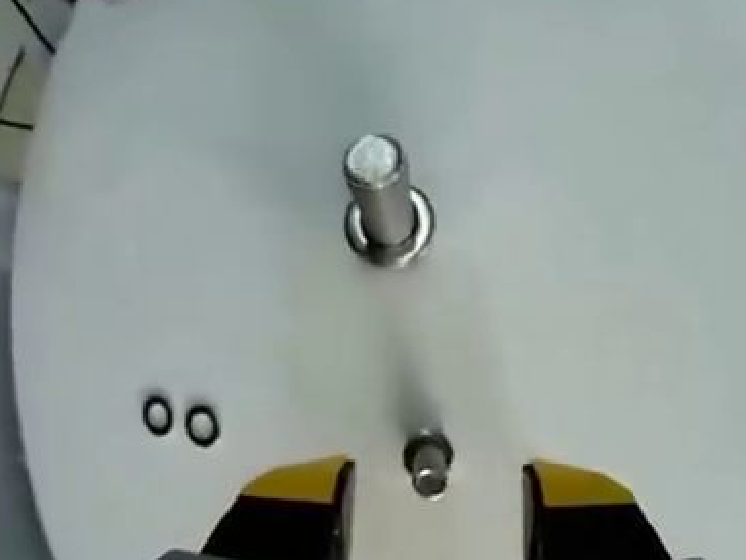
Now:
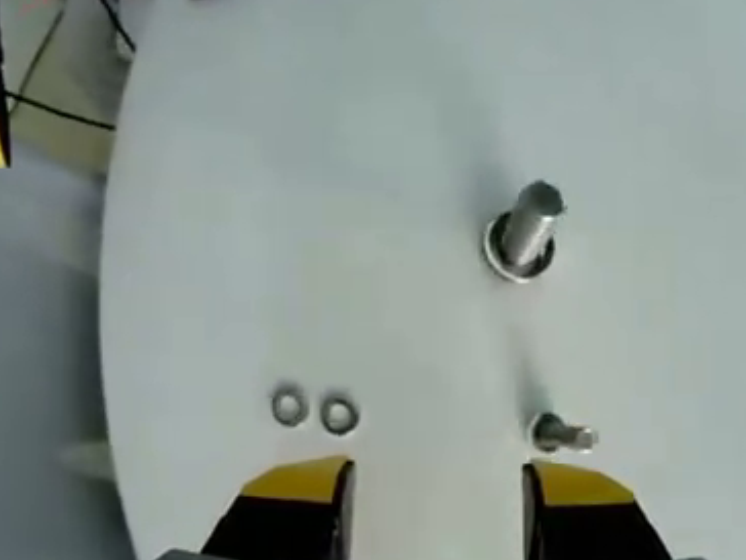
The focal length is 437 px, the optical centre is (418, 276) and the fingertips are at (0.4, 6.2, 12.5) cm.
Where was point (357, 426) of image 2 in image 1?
[220, 437]
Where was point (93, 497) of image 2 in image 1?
[26, 508]
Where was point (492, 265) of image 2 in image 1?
[360, 251]
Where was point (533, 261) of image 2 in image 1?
[412, 241]
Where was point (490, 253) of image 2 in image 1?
[357, 237]
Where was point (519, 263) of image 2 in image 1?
[393, 245]
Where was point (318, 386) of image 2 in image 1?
[186, 393]
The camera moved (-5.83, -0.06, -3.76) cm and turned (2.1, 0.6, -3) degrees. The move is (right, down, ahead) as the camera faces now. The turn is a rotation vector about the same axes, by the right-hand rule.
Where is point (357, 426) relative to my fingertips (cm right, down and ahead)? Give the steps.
In image 1: (220, 437)
Lens distortion: too large to triangulate
Depth ≈ 19.8 cm
Right of the camera ≈ -2.9 cm
Down from the camera ≈ 7.2 cm
From the fingertips = (right, down, depth) - fingertips = (-2.9, 7.2, 19.8) - (0.4, 6.2, 12.5) = (-3.3, 1.0, 7.3) cm
Between the fingers? no
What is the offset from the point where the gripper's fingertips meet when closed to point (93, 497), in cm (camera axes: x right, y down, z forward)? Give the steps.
In image 1: (26, 508)
Lens distortion: too large to triangulate
Depth ≈ 18.8 cm
Right of the camera ≈ -20.2 cm
Down from the camera ≈ 13.7 cm
From the fingertips = (right, down, depth) - fingertips = (-20.2, 13.7, 18.8) - (0.4, 6.2, 12.5) = (-20.6, 7.5, 6.3) cm
Between the fingers? no
